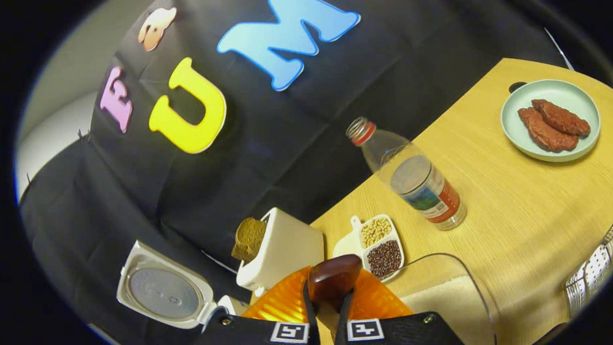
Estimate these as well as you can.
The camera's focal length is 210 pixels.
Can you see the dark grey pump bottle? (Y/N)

N

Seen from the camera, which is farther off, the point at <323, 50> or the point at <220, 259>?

The point at <220, 259>

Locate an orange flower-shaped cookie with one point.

No orange flower-shaped cookie in view, so I can't say.

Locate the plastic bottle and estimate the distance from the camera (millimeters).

<418, 183>, 203 mm

